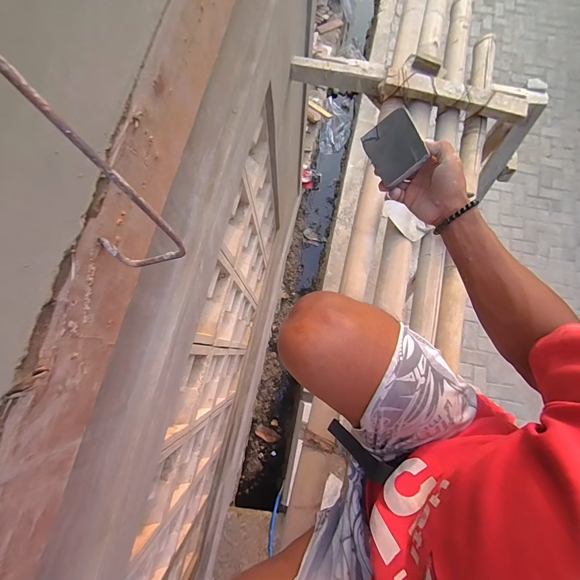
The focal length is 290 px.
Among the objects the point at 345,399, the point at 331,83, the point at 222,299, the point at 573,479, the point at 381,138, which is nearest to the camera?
the point at 573,479

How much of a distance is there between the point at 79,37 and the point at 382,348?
380 millimetres

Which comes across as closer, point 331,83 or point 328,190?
point 331,83

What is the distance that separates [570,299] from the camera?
2.069 metres

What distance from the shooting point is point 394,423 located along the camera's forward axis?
33.4 centimetres

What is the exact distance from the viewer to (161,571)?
706 mm

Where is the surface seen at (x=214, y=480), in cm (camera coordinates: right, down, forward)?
(-29.2, 73.6, 112.3)

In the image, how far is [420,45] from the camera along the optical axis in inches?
33.13

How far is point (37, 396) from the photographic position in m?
0.201

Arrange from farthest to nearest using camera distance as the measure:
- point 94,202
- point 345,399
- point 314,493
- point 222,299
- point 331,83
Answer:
1. point 331,83
2. point 222,299
3. point 314,493
4. point 345,399
5. point 94,202

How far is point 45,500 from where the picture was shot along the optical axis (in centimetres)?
23.1

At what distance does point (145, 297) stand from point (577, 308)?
110.55 inches

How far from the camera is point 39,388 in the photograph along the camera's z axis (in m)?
0.201

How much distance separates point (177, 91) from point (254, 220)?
1.951ft

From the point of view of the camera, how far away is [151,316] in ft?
1.280

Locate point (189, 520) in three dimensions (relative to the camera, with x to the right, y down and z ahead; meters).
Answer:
(-0.310, 0.707, 0.894)

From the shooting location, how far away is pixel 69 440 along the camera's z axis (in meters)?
0.244

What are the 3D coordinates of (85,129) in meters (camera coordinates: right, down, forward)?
(-0.151, -0.118, 0.214)

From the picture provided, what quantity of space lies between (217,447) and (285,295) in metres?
1.390

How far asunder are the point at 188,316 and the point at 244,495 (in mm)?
2033

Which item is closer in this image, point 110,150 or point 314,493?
point 110,150

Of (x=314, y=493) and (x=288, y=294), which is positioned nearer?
(x=314, y=493)

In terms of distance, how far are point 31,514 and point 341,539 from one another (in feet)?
1.155
